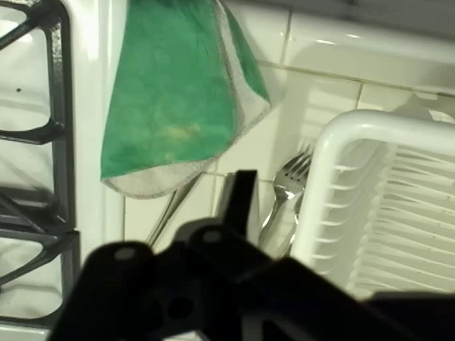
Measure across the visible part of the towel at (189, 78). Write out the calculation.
Physical size ≈ 12.1 cm
Opposite edges: (118, 65), (268, 94)
Apparent size = √((268 - 118)² + (94 - 65)²) = 153 px
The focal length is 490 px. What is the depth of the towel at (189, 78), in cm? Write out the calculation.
Depth = focal length × physical size / apparent size = 490 × 12.1 / 153 = 38.8 cm
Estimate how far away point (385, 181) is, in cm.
44.3
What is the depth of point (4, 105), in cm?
44.9
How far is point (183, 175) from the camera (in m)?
0.44
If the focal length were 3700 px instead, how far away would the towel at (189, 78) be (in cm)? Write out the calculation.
Depth = focal length × physical size / apparent size = 3700 × 12.1 / 153 = 292.6 cm
